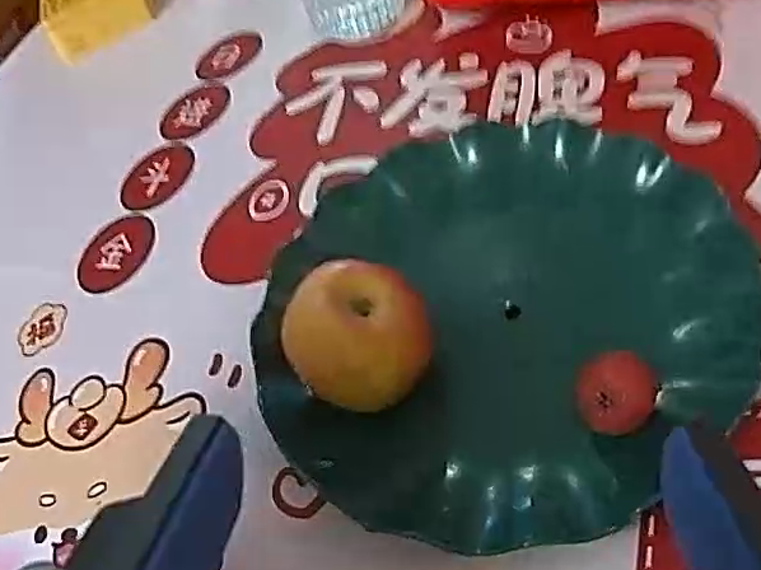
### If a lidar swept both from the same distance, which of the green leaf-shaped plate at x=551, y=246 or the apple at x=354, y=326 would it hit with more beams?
the green leaf-shaped plate

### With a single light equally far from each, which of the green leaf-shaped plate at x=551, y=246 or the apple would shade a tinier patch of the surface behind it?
the apple

